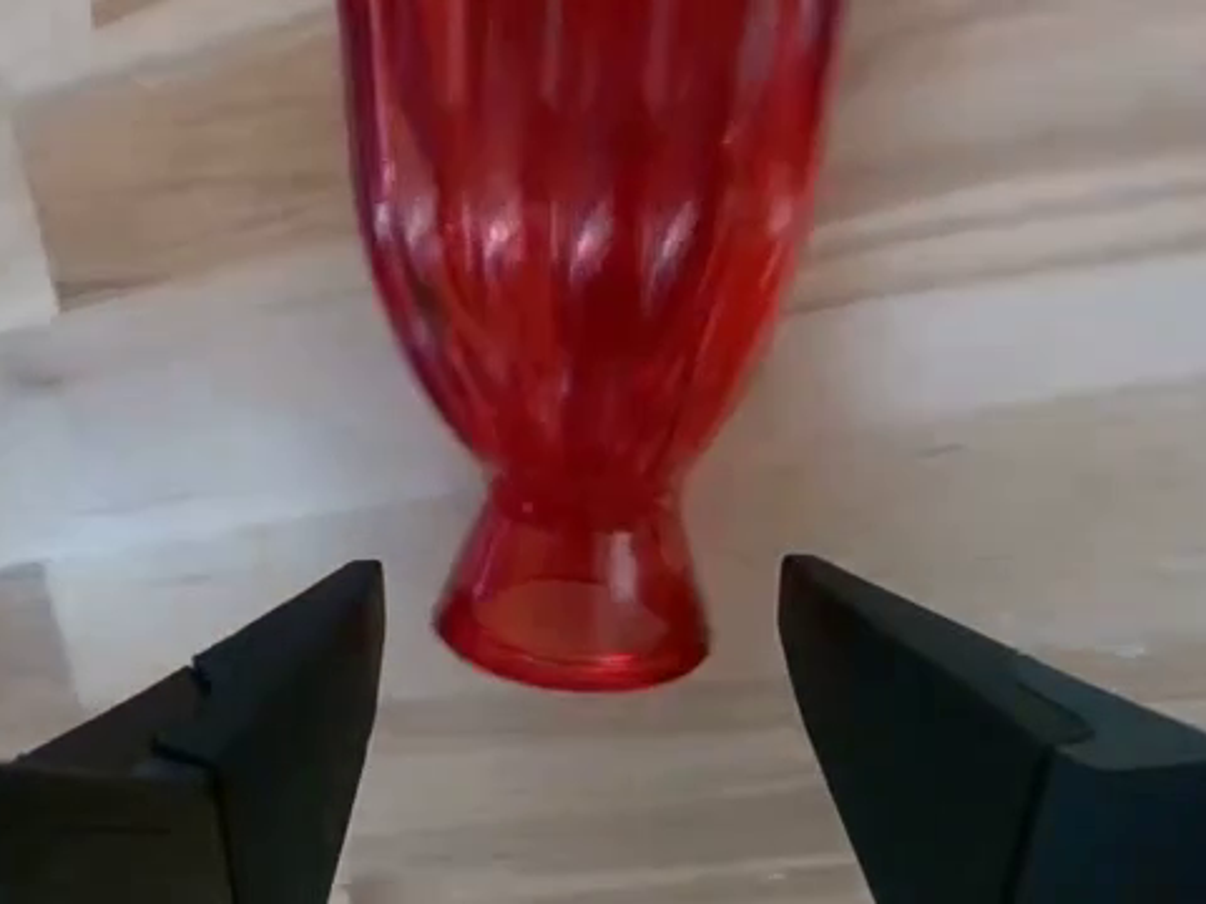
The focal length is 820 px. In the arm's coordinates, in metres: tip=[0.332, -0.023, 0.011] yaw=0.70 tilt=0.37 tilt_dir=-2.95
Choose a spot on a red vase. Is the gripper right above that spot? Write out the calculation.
Red vase: pixel (584, 129)
Where the gripper would land: (587, 592)
Offset right in the picture ≈ 0.004 m
Offset up in the picture ≈ 0.054 m
Picture right, in the arm's axes = (cos(yaw), sin(yaw)) = (cos(0.70), sin(0.70)) = (0.765, 0.644)
Picture up, in the arm's axes = (-sin(yaw), cos(yaw)) = (-0.644, 0.765)
Move = offset right × picture right + offset up × picture up = 0.004 × (0.765, 0.644) + 0.054 × (-0.644, 0.765) = (-0.032, 0.044) m
New position = tip + move = (0.332, -0.023) + (-0.032, 0.044) = (0.300, 0.021) m
Length of the move = √((-0.032)² + 0.044²) = 0.054 m
Lined up (within 0.02 m)? 0.054 ≥ 0.02, so no
